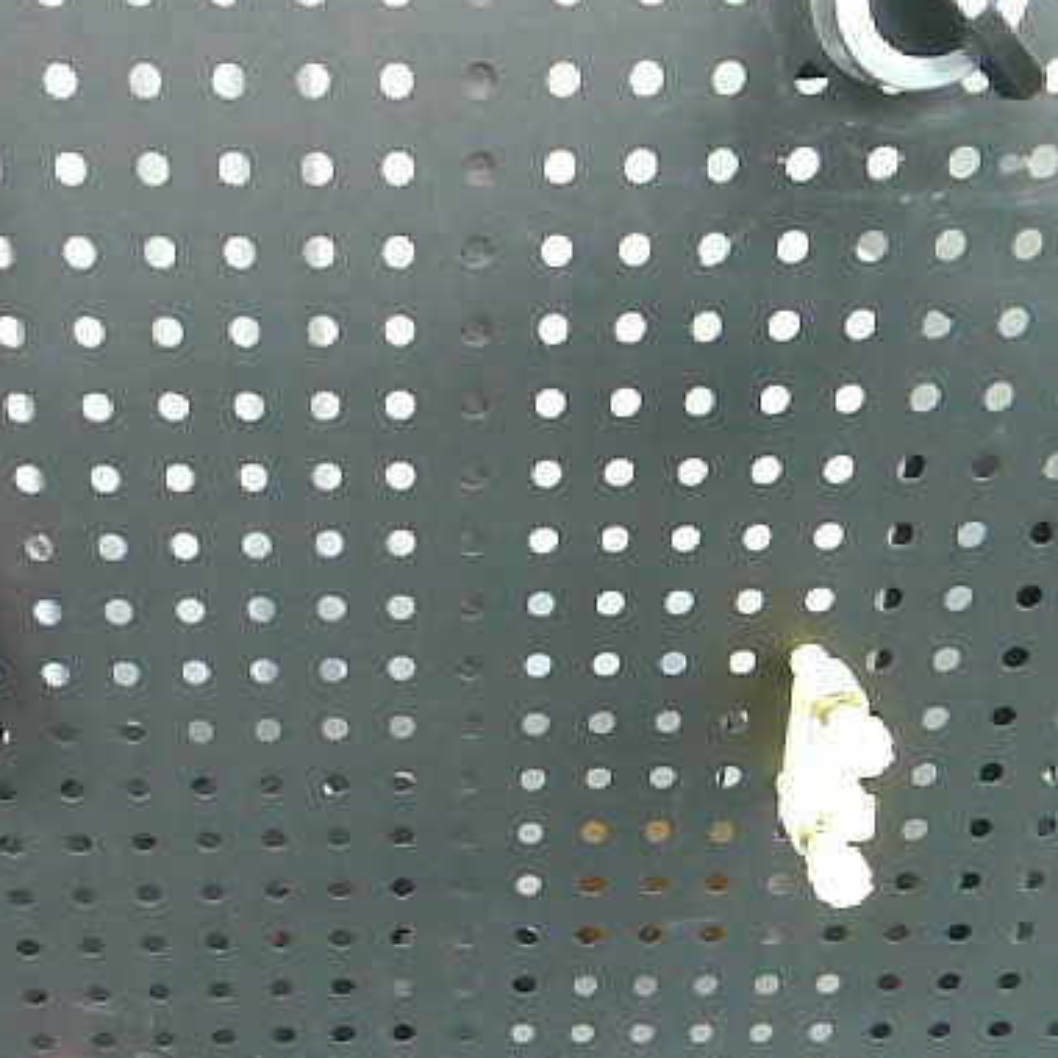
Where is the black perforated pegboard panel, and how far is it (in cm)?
(154, 687), 31.5 cm
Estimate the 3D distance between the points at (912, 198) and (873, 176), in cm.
0.9
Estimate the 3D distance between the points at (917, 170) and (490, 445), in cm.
10.0
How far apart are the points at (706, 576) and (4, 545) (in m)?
0.15
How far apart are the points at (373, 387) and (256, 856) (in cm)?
12.2
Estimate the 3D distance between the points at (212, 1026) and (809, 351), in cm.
22.5
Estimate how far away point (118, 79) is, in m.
0.26
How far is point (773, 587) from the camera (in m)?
0.31
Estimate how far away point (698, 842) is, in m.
0.34
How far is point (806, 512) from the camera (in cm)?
30.0
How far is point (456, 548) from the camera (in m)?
0.30
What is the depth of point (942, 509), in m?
0.30
